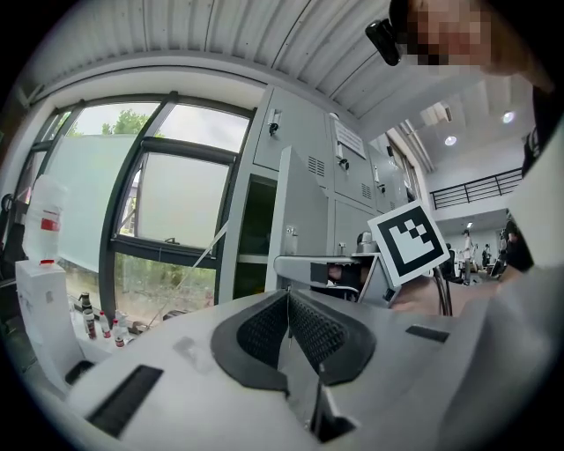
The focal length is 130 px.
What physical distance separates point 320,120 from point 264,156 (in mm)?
368

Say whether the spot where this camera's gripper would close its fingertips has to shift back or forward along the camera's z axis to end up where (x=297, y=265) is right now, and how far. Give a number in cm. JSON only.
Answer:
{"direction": "forward", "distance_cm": 4.8}

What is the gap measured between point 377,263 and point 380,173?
79.5 centimetres

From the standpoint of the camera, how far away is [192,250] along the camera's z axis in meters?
0.814

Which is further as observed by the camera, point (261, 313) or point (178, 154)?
point (178, 154)

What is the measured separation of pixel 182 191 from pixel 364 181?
4.047 ft

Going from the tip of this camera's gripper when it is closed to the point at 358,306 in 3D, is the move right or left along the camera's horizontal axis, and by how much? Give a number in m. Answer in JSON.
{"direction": "right", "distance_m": 0.041}

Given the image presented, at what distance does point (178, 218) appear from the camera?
88.1 cm

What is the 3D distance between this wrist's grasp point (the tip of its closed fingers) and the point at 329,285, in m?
0.049

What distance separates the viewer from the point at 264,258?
31.6 centimetres

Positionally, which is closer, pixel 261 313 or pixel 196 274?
pixel 261 313

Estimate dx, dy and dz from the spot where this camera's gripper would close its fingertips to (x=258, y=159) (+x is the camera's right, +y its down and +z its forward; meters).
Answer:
(-0.077, -0.233, 0.230)

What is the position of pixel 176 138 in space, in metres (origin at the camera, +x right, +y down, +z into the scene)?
(-0.947, -0.767, 0.864)

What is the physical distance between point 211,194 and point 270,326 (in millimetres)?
1112

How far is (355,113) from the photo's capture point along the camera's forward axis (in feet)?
4.234

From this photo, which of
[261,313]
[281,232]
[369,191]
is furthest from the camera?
[369,191]

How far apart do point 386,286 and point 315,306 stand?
0.218 feet

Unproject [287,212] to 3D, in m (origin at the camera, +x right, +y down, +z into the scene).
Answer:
(0.006, -0.019, 0.198)

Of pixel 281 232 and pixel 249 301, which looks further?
pixel 281 232

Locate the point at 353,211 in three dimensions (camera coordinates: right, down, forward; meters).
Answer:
(0.268, -0.051, 0.473)

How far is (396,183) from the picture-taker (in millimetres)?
753

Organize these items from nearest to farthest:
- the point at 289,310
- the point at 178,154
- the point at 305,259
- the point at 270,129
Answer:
the point at 289,310, the point at 305,259, the point at 270,129, the point at 178,154

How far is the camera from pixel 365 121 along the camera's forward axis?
50.35 inches

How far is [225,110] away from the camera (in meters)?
1.071

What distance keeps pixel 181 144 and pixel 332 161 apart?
114.3 cm

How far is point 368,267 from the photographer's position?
120 mm

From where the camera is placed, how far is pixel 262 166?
1.124ft
